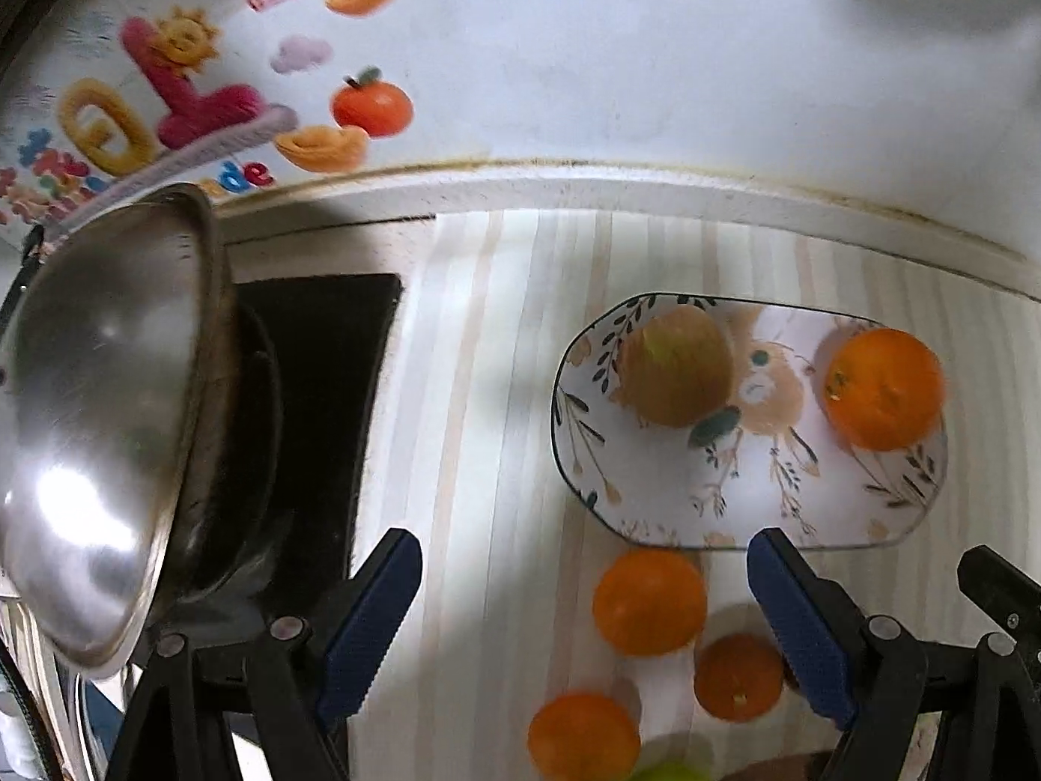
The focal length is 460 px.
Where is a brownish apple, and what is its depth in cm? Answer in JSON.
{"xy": [681, 365], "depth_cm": 23.4}
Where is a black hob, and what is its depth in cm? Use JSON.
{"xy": [317, 377], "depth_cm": 30.1}
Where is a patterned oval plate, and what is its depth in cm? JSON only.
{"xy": [767, 504], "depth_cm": 26.3}
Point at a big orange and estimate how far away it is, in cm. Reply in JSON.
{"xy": [883, 388], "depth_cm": 21.6}
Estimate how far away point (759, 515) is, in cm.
26.0
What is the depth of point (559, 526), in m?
0.273
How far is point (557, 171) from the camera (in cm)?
30.0
